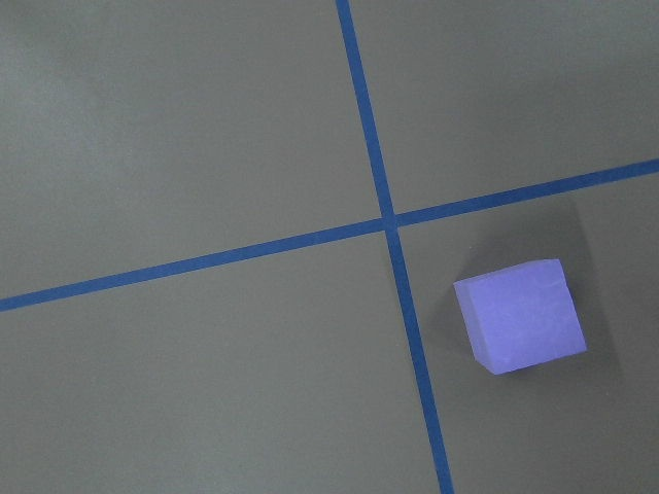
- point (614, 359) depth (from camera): 0.353 metres
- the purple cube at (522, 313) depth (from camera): 0.300 metres
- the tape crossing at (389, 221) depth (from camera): 0.371 metres
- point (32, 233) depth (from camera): 0.395 metres
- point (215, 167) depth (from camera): 0.384 metres
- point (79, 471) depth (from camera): 0.385 metres
